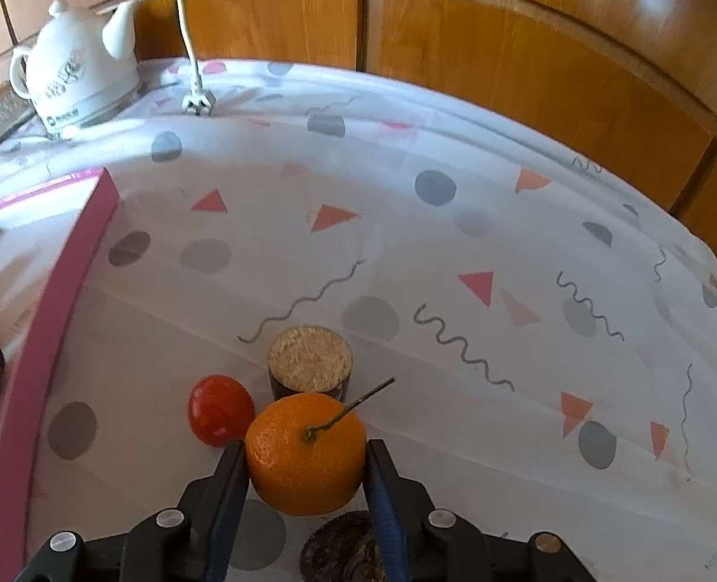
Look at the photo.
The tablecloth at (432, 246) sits 23 cm from the camera.
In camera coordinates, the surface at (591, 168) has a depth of 31 cm.
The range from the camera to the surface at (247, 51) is 36 cm.
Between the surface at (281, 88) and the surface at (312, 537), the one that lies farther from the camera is the surface at (281, 88).
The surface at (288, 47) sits 35 cm from the camera.
